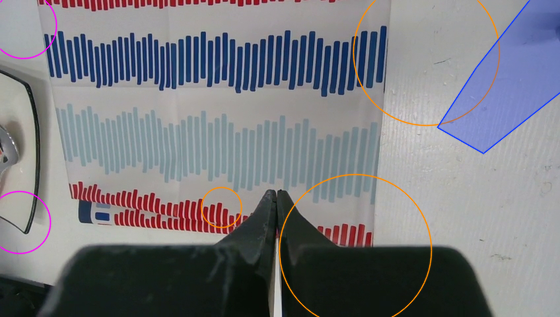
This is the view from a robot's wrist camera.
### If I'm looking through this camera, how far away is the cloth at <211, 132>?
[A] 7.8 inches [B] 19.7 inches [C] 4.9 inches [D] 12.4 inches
D

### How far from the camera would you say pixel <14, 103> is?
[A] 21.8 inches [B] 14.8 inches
B

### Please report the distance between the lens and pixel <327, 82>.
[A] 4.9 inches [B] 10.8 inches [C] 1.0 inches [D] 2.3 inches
B

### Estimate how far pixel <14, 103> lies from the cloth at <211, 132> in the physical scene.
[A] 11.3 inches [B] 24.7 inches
A

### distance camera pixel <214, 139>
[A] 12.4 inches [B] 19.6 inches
A

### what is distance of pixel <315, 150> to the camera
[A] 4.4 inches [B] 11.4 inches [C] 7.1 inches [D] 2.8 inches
B

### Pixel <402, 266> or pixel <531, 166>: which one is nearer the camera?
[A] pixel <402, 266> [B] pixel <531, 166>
A

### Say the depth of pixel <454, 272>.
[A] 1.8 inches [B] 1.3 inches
B

